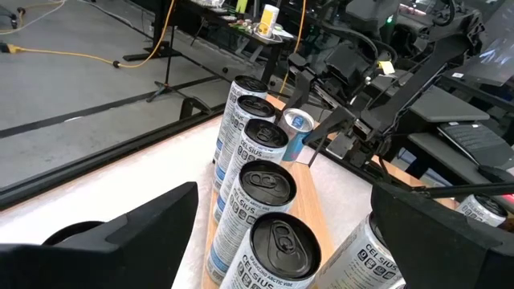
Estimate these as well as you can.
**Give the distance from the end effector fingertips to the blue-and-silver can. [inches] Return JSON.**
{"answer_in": 11.9}

